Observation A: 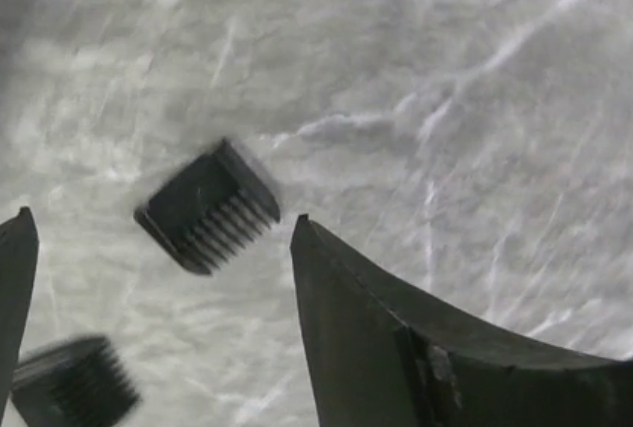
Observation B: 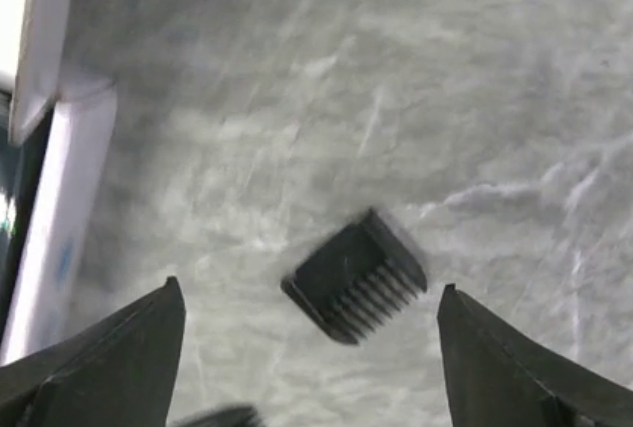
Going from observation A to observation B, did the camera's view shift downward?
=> No
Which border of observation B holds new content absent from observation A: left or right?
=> Left
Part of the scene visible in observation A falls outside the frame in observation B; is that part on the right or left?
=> Right
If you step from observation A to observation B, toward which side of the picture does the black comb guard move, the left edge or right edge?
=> Right edge
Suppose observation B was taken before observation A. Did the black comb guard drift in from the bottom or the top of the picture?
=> The bottom
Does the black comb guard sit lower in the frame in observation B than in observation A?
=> Yes
